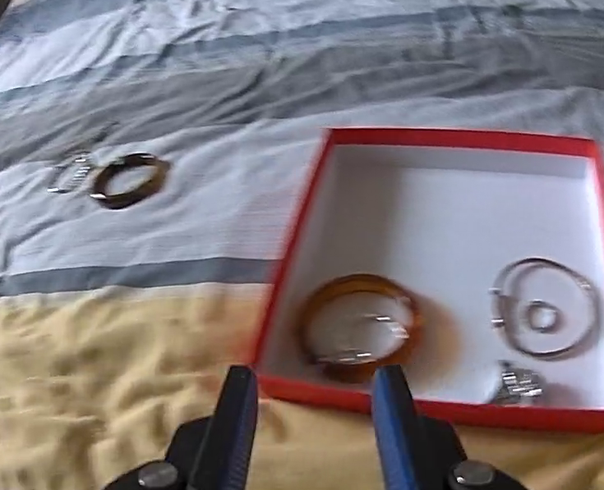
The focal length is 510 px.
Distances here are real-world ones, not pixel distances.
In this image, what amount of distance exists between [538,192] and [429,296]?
12.1 cm

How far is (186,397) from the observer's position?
0.933 feet

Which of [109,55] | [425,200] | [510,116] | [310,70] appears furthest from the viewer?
[109,55]

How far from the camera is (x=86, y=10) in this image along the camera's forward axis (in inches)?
40.90

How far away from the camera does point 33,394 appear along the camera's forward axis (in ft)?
0.977

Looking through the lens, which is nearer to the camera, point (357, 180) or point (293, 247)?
point (293, 247)

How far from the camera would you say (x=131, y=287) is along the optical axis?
35.9 centimetres

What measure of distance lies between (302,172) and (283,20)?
1.265 feet

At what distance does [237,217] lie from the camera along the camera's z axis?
393mm

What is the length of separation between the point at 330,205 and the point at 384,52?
0.267m

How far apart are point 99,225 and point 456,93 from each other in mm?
348

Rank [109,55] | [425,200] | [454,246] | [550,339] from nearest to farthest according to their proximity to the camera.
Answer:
[550,339] → [454,246] → [425,200] → [109,55]

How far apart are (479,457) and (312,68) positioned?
0.452 metres

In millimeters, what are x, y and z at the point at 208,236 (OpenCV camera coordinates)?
(-72, -6, 384)

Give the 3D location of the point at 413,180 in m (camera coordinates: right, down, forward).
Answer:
(0.084, -0.049, 0.373)

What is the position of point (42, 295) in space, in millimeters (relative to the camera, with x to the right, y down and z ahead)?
(-212, 41, 373)

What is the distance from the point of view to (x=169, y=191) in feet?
1.426

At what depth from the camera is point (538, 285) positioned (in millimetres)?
294

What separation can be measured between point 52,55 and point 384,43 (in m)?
0.651

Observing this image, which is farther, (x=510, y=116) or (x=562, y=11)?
(x=562, y=11)

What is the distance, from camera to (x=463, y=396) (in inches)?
10.26

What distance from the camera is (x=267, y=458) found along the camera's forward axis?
0.827 feet

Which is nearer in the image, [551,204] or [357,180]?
[551,204]
